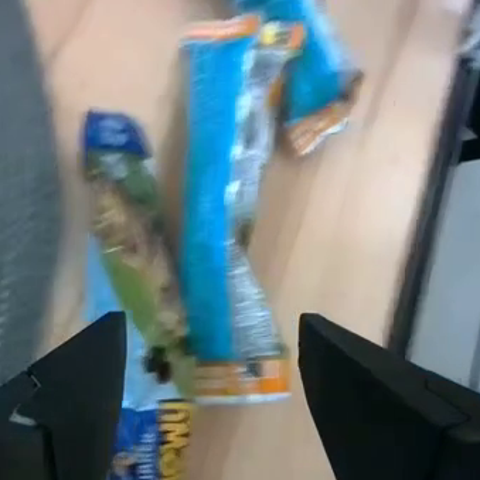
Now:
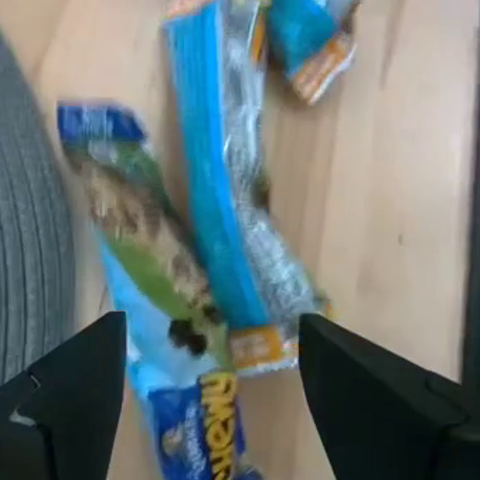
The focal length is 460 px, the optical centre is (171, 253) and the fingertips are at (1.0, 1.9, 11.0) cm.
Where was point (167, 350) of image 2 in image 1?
[137, 373]
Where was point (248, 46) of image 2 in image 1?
[267, 95]
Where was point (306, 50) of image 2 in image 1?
[310, 108]
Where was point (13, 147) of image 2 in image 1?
[16, 133]
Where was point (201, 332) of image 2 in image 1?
[171, 360]
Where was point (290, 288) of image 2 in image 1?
[260, 331]
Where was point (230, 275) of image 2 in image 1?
[206, 310]
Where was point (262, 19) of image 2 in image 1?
[283, 71]
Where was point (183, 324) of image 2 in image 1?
[157, 351]
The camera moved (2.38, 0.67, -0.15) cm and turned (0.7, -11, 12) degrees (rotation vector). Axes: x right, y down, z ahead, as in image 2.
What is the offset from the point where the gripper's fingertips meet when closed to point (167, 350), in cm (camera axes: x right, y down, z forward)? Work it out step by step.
Same point in image 1: (137, 373)
Lens distortion: small
Without the rotation = (137, 373) rotated by (-0.7, 11, -12) degrees = (252, 375)
Parallax in x = 252 - 167 = 85 px
Pixels from centre = 252 - 171 = 81 px
Depth = (focal length * move right - pixels from centre * move ahead) / parallax = (460 * 2.38 - 81 * (-0.15)) / 85 = (1094.8 - (-12.15)) / 85 = 1106.95 / 85 = 13.0 cm
Right of the camera = (x - centre x) * depth / focal length = (167 - 171) * 13.0 / 460 = -0.1 cm
Down from the camera = (y - centre y) * depth / focal length = (350 - 253) * 13.0 / 460 = 2.7 cm
Offset = (right, down, depth) - fingertips = (-0.1, 2.7, 13.0) - (1.0, 1.9, 11.0) = (-1.1, 0.8, 2.0) cm
Is that point where the fingertips would close? no
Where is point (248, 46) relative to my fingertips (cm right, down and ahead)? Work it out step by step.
Same point in image 1: (267, 95)
Lens distortion: small
Without the rotation = (267, 95) rotated by (-0.7, 11, -12) degrees = (326, 66)
Parallax in x = 326 - 248 = 78 px
Pixels from centre = 326 - 171 = 155 px
Depth = (focal length * move right - pixels from centre * move ahead) / parallax = (460 * 2.38 - 155 * (-0.15)) / 78 = (1094.8 - (-23.25)) / 78 = 1118.05 / 78 = 14.3 cm
Right of the camera = (x - centre x) * depth / focal length = (248 - 171) * 14.3 / 460 = 2.4 cm
Down from the camera = (y - centre y) * depth / focal length = (46 - 253) * 14.3 / 460 = -6.4 cm
Offset = (right, down, depth) - fingertips = (2.4, -6.4, 14.3) - (1.0, 1.9, 11.0) = (1.4, -8.3, 3.3) cm
Is that point where the fingertips would close? no
